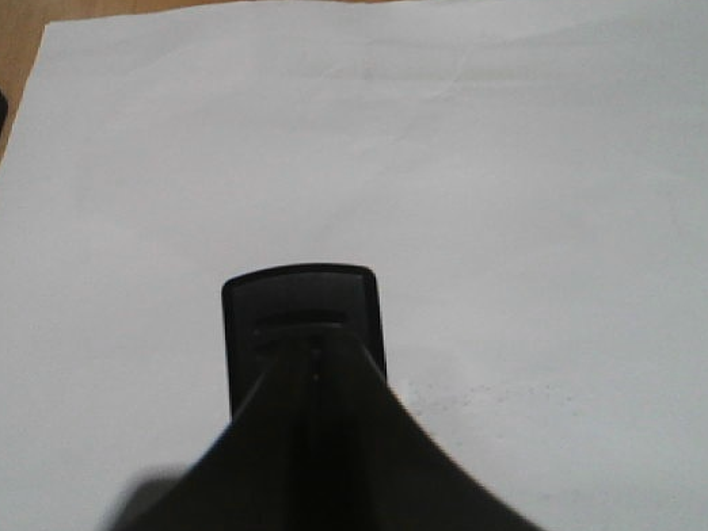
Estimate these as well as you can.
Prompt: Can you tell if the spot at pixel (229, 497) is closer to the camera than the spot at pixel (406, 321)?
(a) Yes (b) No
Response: a

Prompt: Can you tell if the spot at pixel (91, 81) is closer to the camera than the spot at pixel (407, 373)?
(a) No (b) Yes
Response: a

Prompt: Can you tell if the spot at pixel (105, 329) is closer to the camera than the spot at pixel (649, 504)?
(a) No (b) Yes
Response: a

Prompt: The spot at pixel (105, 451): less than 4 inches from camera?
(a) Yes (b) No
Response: b

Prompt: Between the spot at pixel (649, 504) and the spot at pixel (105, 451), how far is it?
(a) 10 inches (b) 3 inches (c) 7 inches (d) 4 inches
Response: c

